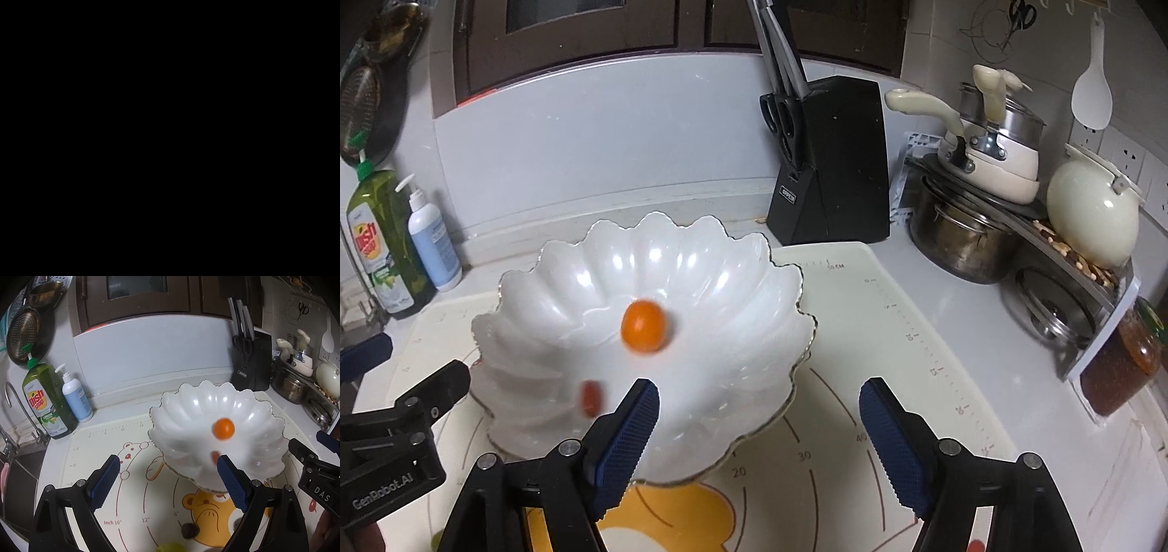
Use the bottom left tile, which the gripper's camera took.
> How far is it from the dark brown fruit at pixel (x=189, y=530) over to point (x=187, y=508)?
approx 4.4 cm
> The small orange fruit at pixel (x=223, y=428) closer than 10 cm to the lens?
no
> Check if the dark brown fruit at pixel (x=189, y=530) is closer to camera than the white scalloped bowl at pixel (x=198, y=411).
yes
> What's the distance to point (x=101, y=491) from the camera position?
Looks like 7.0 cm.
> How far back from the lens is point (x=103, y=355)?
I'd estimate 30.4 cm.
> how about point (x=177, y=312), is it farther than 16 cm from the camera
yes
